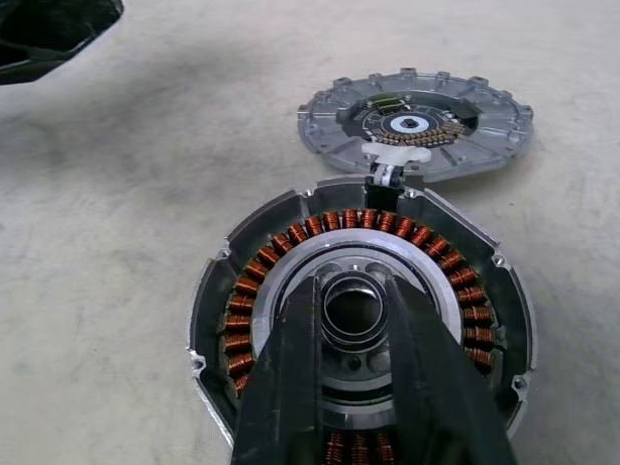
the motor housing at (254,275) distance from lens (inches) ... 4.7
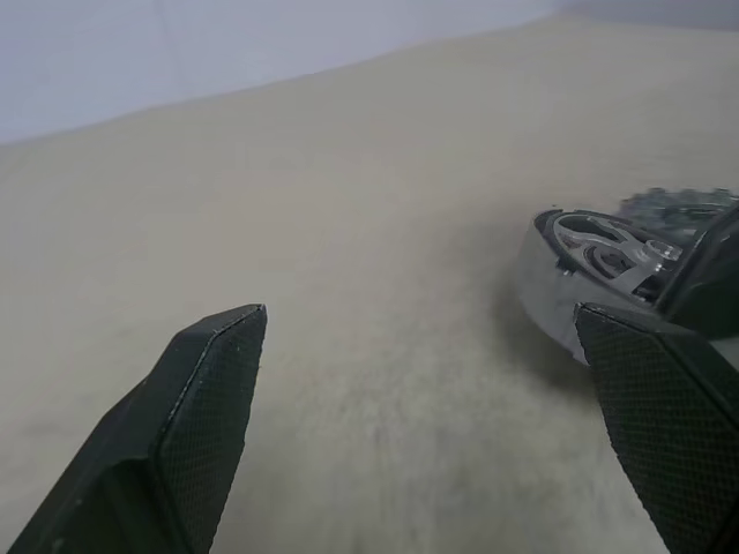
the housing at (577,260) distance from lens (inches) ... 5.9
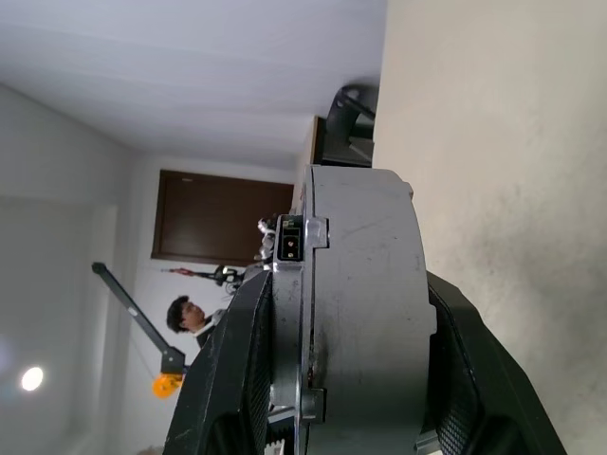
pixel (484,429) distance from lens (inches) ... 2.3
